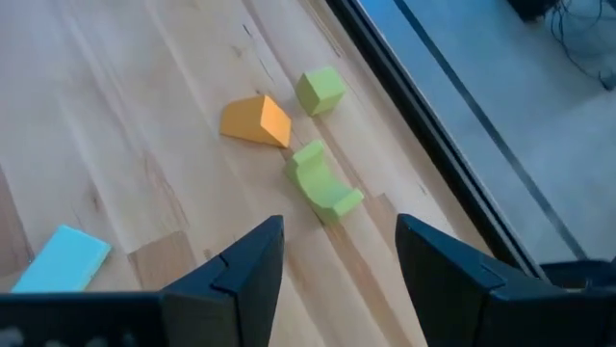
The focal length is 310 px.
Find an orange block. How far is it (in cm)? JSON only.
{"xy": [255, 120], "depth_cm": 24.5}
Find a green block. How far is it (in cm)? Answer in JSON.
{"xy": [320, 90], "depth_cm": 27.1}
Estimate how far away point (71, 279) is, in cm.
18.2
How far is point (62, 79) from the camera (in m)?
0.23
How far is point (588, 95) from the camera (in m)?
2.18
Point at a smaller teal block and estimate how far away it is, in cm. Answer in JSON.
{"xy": [67, 263], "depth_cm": 18.3}
